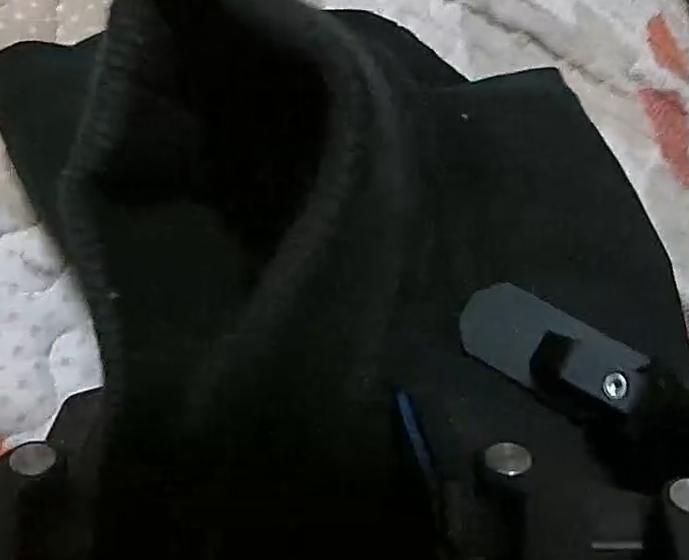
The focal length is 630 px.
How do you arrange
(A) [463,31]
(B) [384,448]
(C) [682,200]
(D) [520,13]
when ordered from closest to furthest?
(B) [384,448] → (A) [463,31] → (D) [520,13] → (C) [682,200]

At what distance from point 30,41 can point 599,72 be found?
1.114ft

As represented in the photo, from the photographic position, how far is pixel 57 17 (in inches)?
5.42

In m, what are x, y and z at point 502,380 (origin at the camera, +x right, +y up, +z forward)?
(0.035, -0.023, 0.134)

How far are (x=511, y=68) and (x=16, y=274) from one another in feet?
0.817

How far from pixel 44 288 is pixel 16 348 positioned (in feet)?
0.050

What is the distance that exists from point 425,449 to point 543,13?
30.9 centimetres

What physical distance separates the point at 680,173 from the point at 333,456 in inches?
16.50

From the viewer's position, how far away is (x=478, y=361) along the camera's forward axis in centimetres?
13.3

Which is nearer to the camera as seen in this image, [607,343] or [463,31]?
[607,343]

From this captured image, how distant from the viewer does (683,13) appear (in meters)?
0.524

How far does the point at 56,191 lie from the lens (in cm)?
12.4

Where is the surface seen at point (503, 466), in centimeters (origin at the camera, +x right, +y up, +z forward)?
(2.2, -2.6, 8.3)

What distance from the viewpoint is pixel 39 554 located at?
0.214ft

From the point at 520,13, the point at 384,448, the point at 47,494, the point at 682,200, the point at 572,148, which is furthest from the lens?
the point at 682,200

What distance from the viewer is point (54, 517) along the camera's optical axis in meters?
0.071

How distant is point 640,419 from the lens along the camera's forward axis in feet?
0.397

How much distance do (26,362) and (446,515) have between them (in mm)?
92

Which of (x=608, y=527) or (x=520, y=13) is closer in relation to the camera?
(x=608, y=527)

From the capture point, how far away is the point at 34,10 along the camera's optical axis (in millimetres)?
134

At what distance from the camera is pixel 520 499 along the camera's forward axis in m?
0.078

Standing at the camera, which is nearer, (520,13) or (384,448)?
(384,448)

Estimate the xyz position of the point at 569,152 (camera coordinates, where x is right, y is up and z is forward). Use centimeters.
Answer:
(6.5, 3.4, 16.8)
